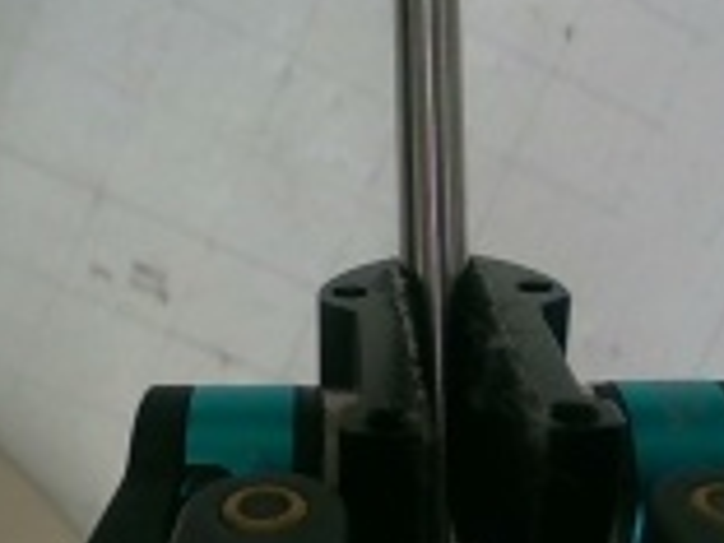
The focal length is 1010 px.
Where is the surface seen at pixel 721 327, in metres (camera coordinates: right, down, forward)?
(0.075, 0.012, 0.213)

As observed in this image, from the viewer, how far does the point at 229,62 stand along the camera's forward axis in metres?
0.19

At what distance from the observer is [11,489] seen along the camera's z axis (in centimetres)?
18.2

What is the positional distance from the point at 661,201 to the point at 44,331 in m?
0.13

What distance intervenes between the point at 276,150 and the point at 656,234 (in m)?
0.08

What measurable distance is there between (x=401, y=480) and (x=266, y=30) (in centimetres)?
13.8

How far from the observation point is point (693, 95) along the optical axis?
0.677 feet

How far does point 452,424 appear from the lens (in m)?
0.09

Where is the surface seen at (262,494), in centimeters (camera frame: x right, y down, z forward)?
(-0.6, 1.4, 6.4)

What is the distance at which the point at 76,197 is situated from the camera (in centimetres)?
19.2

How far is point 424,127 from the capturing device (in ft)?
0.31

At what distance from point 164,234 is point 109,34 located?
39 mm

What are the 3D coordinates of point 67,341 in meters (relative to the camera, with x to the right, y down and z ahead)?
(-0.058, 0.014, 0.195)

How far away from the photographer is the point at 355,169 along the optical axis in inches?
7.83

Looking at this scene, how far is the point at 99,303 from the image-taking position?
0.20 metres

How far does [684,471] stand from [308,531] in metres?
0.03

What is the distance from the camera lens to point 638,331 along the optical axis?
211 mm
